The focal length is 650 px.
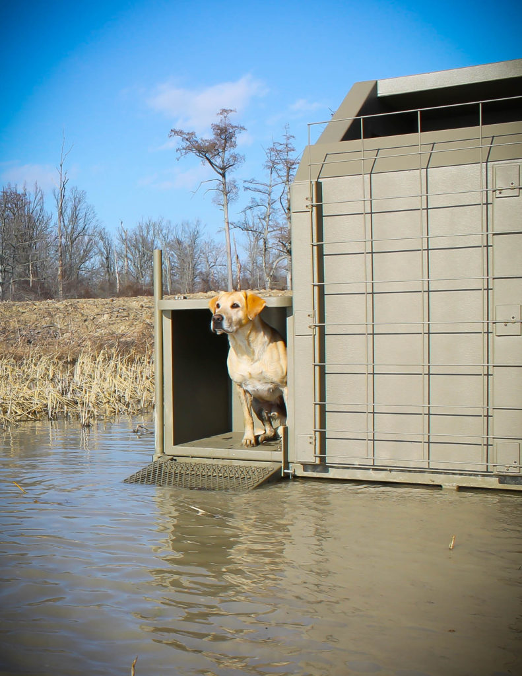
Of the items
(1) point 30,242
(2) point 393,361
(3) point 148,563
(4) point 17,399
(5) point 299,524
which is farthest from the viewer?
(1) point 30,242

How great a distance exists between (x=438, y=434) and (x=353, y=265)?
1500mm

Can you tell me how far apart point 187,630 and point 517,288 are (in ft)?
11.1

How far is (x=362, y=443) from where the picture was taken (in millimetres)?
5258

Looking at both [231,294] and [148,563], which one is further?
[231,294]

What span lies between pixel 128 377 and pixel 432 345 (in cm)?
700

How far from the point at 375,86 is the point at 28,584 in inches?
198

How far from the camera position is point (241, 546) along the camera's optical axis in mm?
3859

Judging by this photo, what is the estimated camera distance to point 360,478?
207 inches

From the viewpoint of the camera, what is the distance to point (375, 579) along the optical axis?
3301 mm

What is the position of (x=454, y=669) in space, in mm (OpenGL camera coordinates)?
(713, -1224, -2398)

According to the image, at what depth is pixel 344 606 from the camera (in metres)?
2.97

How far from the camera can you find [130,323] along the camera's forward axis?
17.8 metres

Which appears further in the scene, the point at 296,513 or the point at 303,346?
the point at 303,346

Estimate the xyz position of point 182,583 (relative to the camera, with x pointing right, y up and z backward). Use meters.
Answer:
(-0.40, -1.24, -3.30)

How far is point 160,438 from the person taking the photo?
6.10 metres

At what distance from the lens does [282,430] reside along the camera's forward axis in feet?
18.0

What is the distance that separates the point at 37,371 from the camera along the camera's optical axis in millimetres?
10445

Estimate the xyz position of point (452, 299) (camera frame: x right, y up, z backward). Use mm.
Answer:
(1469, 296, -4988)

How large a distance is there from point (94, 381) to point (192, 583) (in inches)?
279

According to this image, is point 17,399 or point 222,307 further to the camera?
point 17,399

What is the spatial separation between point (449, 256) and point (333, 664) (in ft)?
11.0

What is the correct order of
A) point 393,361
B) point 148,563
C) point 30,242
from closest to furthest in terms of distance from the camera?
point 148,563
point 393,361
point 30,242
